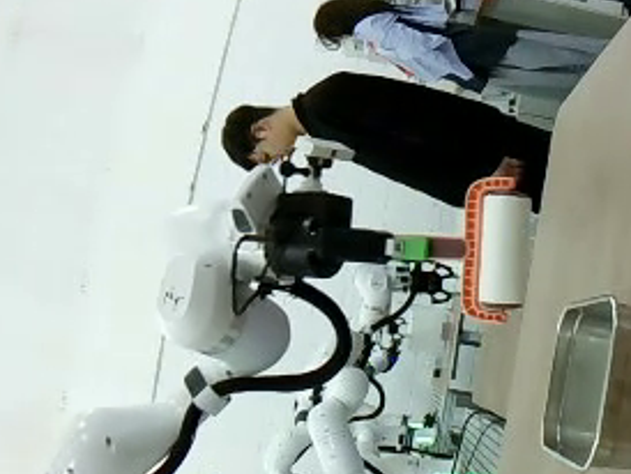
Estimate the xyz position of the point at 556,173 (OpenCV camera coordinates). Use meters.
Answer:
(0.341, -0.092, 1.155)

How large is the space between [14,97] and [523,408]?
418.2 centimetres

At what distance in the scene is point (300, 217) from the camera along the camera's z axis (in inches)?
34.39

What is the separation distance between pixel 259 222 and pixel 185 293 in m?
0.109

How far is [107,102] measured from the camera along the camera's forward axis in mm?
4727

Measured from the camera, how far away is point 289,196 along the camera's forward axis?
89.1 centimetres

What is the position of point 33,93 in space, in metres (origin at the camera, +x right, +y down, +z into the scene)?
(-1.647, -0.822, 4.613)

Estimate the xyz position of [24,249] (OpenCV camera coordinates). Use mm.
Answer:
(-1652, 58, 4535)

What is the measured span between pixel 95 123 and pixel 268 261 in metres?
4.078

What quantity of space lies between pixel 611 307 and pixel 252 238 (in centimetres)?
42.1

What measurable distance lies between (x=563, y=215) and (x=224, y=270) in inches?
17.80

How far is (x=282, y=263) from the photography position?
87.8 centimetres

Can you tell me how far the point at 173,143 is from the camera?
4.831 metres

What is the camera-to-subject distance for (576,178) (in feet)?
3.304

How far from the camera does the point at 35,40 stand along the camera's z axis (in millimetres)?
4636

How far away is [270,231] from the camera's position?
2.891 ft

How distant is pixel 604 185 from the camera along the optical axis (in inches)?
33.75
